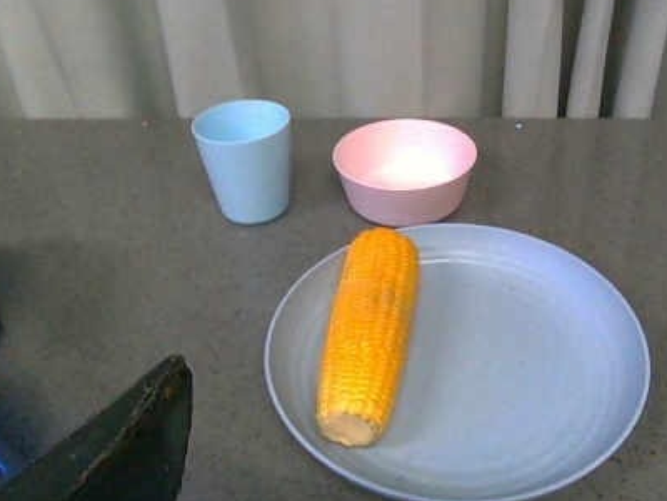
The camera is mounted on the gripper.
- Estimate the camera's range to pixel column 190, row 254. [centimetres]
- 53 centimetres.
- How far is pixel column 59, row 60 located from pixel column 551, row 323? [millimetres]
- 577 millimetres.
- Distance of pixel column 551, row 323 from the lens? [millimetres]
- 426 millimetres.
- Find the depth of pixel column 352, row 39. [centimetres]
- 67 centimetres.
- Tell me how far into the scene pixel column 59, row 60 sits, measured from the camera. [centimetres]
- 72 centimetres.
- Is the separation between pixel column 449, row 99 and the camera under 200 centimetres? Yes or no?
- Yes.
